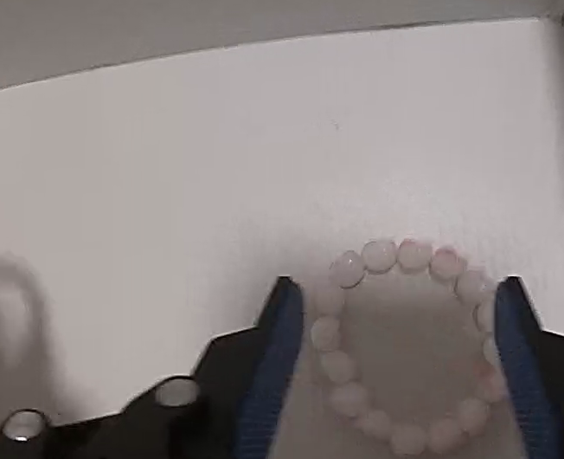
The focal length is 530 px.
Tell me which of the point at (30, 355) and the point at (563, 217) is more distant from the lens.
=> point at (30, 355)
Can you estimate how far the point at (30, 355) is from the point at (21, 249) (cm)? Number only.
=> 4.7
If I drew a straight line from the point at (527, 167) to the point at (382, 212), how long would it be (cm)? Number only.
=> 5.5
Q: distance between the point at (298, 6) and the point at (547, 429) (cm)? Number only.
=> 16.9
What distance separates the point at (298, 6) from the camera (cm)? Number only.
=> 18.9
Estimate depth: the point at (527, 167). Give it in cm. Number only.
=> 17.6
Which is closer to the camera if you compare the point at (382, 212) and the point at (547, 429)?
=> point at (547, 429)
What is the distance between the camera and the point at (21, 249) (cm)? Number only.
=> 22.4
